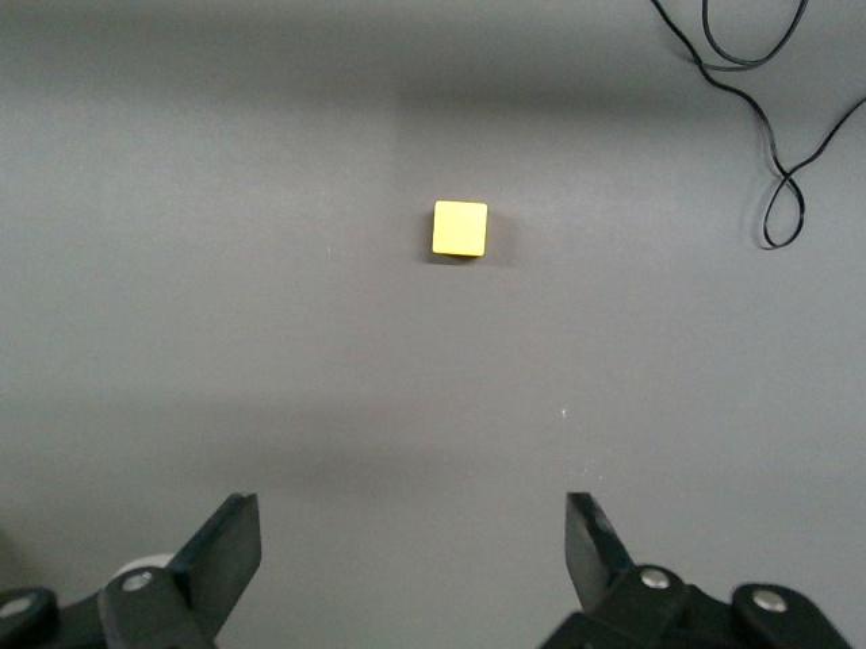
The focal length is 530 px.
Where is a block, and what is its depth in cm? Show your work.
Location: (459, 229)
Endpoints: (431, 227), (487, 231)
Span in the image = √((487 − 431)² + (231 − 227)²) = 56 px
Real span ≈ 5.3 cm
Depth = focal length × real span ÷ span in the image = 530 × 5.3 ÷ 56 = 50.2 cm
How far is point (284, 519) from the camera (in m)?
0.606
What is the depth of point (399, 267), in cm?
56.3
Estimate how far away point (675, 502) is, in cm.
57.7
